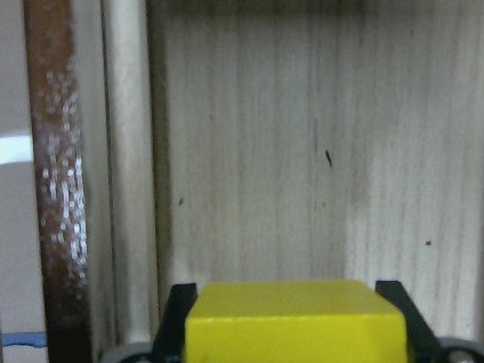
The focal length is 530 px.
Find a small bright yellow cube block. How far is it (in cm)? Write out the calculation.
Pixel: (321, 336)
Edge pixels: (186, 336), (405, 336)
Apparent size = 405 − 186 = 219 px
True size ≈ 5.3 cm
Distance = focal length × true size ÷ apparent size = 530 × 5.3 ÷ 219 = 12.8 cm
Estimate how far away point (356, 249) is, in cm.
20.8
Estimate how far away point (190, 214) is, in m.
0.20
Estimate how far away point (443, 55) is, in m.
0.20
